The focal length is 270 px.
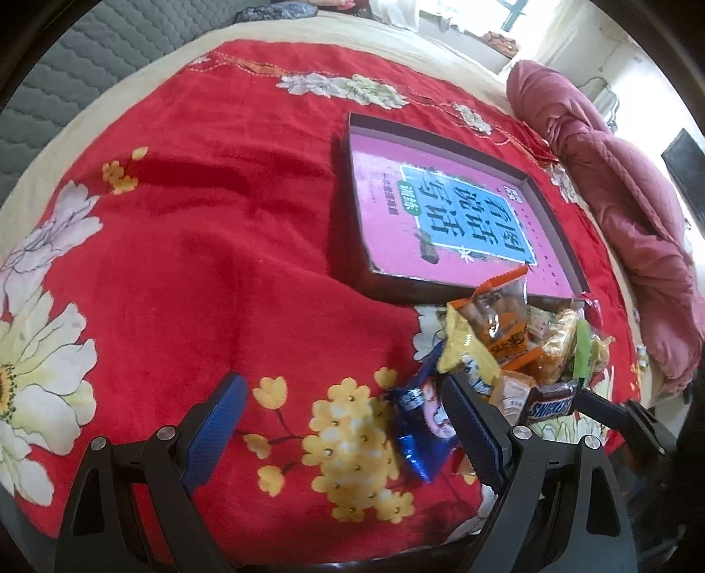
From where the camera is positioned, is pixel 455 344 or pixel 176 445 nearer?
pixel 176 445

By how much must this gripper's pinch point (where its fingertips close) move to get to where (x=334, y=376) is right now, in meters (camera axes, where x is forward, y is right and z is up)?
(0.019, -0.007, -0.007)

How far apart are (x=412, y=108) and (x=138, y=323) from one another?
448 millimetres

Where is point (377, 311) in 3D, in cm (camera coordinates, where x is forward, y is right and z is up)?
(17.7, 2.0, -0.6)

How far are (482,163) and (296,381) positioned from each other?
37.2 cm

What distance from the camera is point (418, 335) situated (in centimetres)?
17.5

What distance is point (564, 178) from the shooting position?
429 mm

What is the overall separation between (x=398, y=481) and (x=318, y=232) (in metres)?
0.179

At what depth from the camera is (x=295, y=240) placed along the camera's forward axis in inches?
7.69

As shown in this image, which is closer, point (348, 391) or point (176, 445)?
point (176, 445)

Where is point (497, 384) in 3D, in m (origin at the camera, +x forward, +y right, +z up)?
(0.147, 0.095, -0.051)

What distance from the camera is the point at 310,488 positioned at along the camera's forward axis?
0.119m

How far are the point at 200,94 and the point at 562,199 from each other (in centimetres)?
66.7

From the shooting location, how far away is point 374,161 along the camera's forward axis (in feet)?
0.862

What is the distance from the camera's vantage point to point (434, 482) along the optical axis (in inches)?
5.25

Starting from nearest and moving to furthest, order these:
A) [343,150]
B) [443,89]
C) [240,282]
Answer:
[240,282], [343,150], [443,89]

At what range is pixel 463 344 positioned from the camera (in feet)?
0.447

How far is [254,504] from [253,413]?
0.171 feet

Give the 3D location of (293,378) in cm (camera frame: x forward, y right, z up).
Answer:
(14.3, -2.9, -4.2)

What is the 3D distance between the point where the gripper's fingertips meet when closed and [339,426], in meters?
0.033

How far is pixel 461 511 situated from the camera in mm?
130

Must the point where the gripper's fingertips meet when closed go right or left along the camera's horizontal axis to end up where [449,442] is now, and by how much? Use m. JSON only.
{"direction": "right", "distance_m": 0.059}

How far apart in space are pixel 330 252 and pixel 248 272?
6.5 centimetres

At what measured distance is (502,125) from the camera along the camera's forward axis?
438 millimetres

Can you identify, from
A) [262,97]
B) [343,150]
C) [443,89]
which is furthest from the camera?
[443,89]

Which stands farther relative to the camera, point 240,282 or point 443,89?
point 443,89

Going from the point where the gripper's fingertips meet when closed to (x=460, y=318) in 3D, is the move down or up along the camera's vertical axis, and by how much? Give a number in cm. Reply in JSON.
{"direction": "up", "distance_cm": 2.5}
